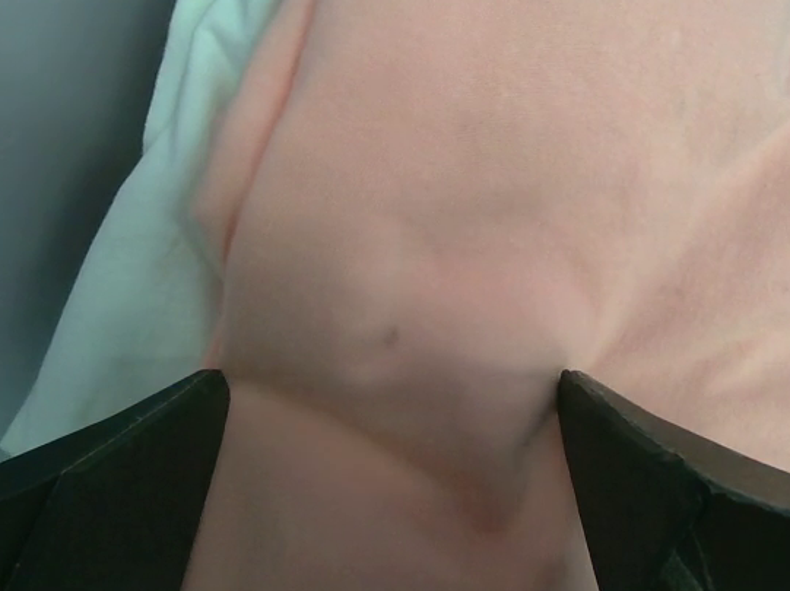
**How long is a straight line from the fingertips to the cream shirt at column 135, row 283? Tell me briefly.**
Estimated at 65mm.

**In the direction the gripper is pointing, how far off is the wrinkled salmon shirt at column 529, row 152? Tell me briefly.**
Around 34mm to go.

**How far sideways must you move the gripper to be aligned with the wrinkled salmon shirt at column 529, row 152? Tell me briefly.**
34mm right.

